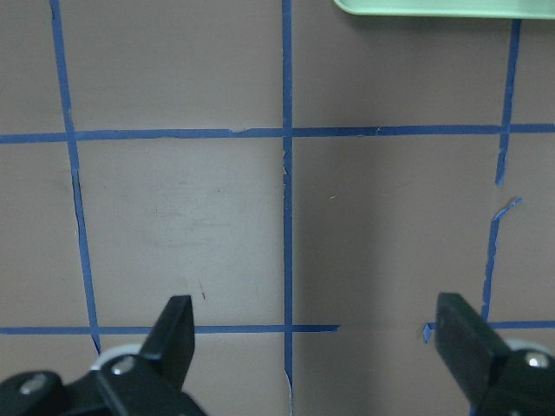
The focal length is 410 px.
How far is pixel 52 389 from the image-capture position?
0.092m

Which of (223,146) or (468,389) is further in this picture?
(223,146)

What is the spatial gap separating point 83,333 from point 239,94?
0.345m

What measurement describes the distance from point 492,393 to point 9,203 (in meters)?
0.519

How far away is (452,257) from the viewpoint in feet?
1.557

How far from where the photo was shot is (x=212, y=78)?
16.88 inches

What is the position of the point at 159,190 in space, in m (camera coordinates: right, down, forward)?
(-0.141, -0.018, 0.455)

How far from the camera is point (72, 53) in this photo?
42.3cm

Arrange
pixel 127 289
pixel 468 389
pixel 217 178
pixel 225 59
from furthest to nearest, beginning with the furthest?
pixel 127 289
pixel 217 178
pixel 225 59
pixel 468 389

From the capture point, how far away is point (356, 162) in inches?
17.68

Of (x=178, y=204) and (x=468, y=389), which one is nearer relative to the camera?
(x=468, y=389)

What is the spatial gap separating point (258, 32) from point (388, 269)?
11.83 inches

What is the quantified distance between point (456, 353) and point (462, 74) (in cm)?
37.9

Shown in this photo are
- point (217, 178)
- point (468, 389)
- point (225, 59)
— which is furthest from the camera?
point (217, 178)

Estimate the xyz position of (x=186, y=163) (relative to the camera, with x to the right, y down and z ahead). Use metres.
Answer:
(-0.108, -0.048, 0.448)

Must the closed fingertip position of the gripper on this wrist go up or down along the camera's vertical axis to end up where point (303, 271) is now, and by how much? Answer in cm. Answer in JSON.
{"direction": "down", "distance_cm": 3.8}

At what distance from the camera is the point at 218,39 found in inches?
16.54

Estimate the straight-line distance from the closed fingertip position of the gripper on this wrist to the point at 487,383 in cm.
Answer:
6.9

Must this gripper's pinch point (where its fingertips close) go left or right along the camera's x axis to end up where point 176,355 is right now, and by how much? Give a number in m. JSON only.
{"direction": "left", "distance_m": 0.044}

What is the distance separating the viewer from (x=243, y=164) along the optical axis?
44.9 centimetres

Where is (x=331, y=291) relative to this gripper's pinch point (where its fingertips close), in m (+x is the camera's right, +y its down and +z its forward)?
(0.045, 0.063, 0.324)

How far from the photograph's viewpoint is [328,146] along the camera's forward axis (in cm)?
44.5

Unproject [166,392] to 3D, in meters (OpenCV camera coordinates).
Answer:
(-0.024, 0.038, 0.083)

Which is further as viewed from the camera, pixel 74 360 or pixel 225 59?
pixel 74 360

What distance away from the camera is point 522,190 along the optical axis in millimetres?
457

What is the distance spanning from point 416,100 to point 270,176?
0.582 ft

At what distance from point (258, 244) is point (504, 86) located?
1.042ft
